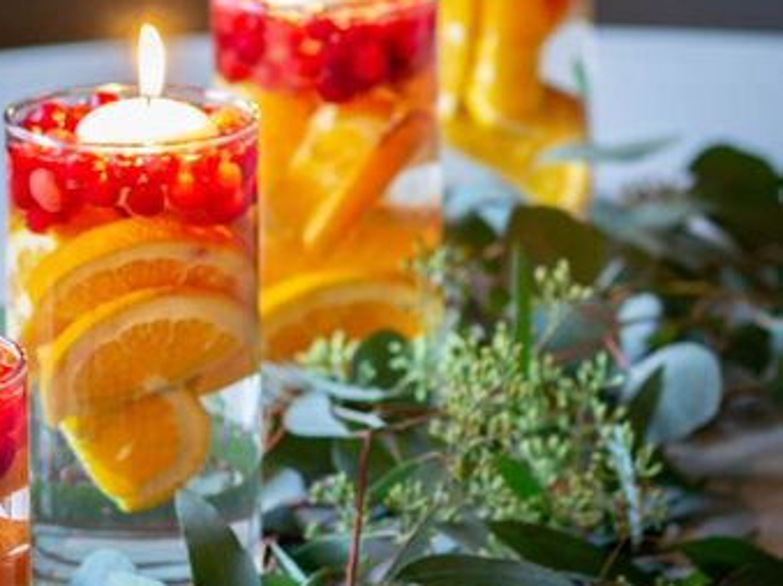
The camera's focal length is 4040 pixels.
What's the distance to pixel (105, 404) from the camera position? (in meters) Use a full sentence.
Pixel (105, 404) is at a depth of 1.453 meters.
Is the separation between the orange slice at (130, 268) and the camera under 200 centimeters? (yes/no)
yes
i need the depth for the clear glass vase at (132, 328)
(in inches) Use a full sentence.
The clear glass vase at (132, 328) is at a depth of 56.7 inches.
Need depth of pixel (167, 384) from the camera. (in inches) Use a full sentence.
The range from the camera to pixel (167, 384) is 57.2 inches.
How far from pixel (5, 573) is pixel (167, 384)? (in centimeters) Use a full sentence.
A straight line from pixel (167, 384) to pixel (5, 573) would be 21.5 centimeters long.
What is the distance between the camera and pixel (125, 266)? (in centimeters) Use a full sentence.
The camera is separated from pixel (125, 266) by 143.9 centimeters.
